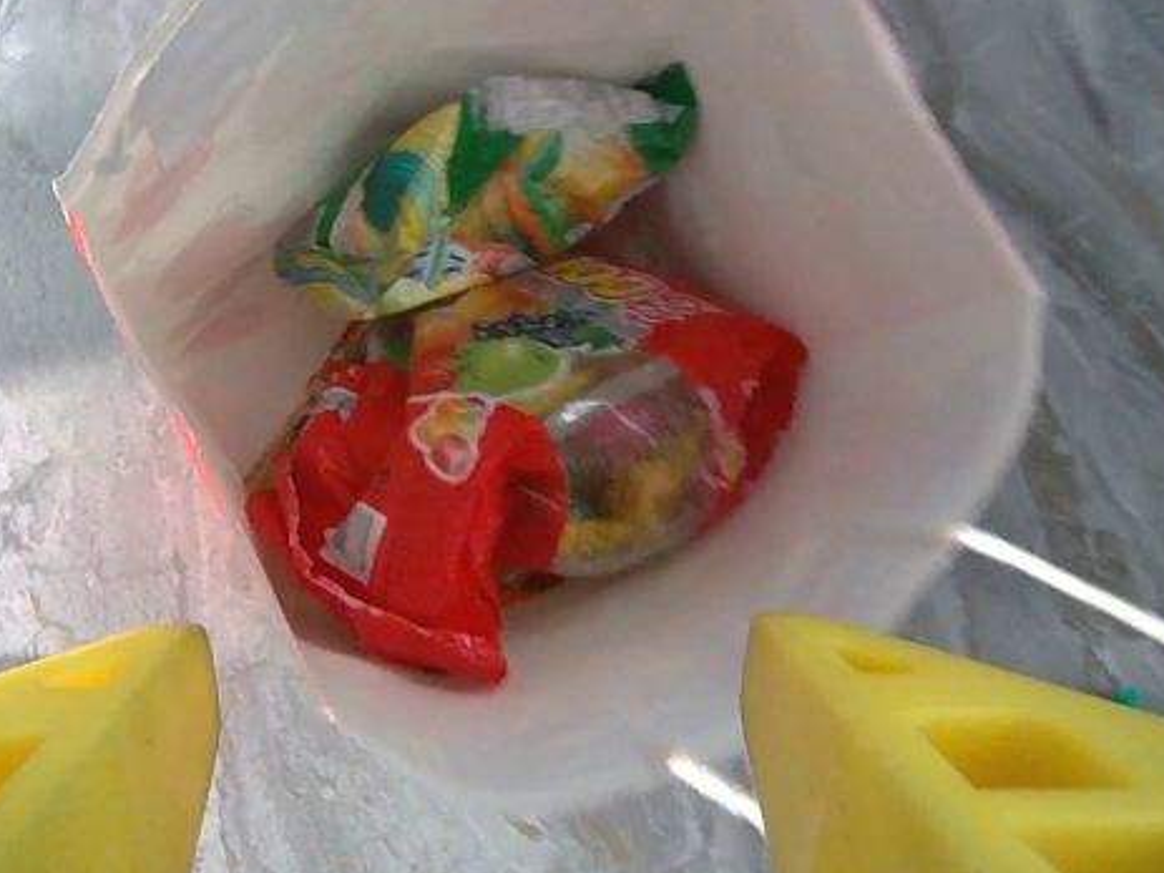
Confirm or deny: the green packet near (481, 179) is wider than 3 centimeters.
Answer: yes
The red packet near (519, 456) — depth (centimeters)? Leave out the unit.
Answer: 26.4
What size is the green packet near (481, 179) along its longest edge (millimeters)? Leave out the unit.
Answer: 153
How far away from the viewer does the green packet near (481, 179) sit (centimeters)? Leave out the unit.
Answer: 33.0
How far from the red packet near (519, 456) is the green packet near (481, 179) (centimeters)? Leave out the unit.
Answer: 10.5
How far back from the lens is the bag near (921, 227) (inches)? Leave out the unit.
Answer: 9.1
